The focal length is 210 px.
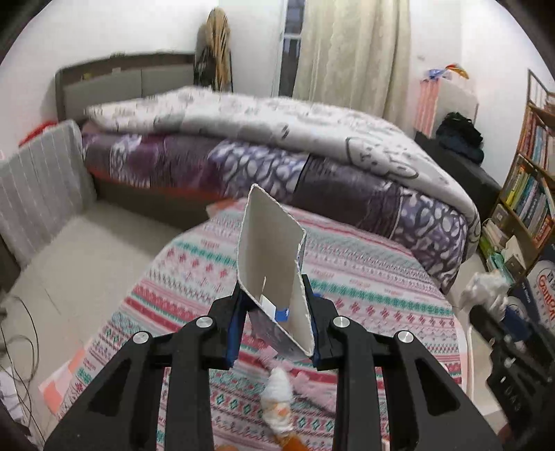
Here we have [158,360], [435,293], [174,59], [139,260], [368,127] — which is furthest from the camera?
[174,59]

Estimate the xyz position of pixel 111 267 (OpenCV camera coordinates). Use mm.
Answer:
(-601, 142, 618)

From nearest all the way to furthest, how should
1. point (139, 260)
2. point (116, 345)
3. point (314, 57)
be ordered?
point (116, 345) → point (139, 260) → point (314, 57)

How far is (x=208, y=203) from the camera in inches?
23.75

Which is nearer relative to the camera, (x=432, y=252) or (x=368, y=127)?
(x=432, y=252)

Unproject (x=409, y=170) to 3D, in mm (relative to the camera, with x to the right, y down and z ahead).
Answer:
(360, -157, 467)

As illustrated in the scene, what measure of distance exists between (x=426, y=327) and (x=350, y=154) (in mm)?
445

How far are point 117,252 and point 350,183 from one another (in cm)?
85.1

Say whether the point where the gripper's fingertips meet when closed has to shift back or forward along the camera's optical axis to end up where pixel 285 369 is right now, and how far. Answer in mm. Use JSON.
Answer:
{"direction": "forward", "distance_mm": 107}

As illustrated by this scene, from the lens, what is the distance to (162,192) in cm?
65.6

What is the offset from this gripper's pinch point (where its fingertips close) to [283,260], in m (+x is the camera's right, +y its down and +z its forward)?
(0.006, -0.018, -0.017)

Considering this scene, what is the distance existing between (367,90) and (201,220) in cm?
225.0

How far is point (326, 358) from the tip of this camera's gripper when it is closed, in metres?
0.071

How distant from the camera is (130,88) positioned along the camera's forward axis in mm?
1113

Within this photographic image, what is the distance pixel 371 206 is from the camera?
0.474 meters

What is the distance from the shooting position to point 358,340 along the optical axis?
2.53 inches

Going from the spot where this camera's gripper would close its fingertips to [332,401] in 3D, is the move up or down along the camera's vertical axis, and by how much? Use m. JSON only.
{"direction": "down", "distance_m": 0.186}

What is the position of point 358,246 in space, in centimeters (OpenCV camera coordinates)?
(18.0, 3.6, 42.4)

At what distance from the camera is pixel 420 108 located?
156.2cm

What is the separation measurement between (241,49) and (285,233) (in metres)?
2.874

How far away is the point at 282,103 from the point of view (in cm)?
128.7

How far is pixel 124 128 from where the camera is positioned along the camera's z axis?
74.5 cm

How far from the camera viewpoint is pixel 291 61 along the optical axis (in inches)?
75.54

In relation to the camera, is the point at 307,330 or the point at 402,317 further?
the point at 402,317

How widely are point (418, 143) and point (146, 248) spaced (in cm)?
249.0

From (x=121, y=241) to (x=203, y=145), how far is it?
529 mm

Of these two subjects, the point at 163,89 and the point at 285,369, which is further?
the point at 163,89
